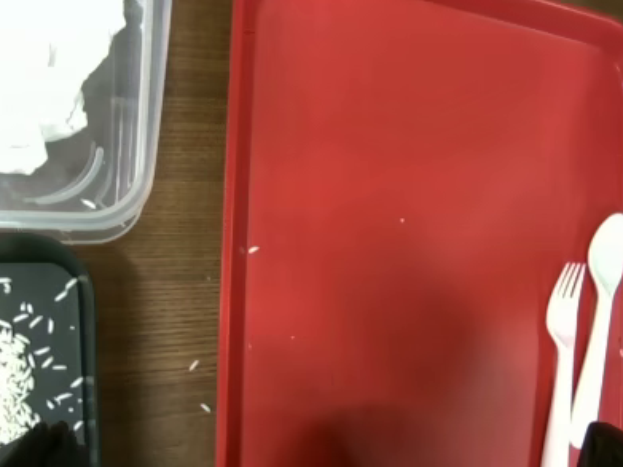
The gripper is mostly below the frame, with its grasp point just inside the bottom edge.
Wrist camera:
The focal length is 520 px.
1. In a straight line, how far is the red tray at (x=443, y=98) from the fingertips? Give it in m. Just the number.
0.27
2. Determine the left-right offset of the white cutlery handle at (x=591, y=375) from the fingertips. Give it in m.
right: 0.17
3. In the direction the fingers point, how far is the white cutlery handle at (x=591, y=375) ahead of the jaws? Give it in m. Just the number.
0.20
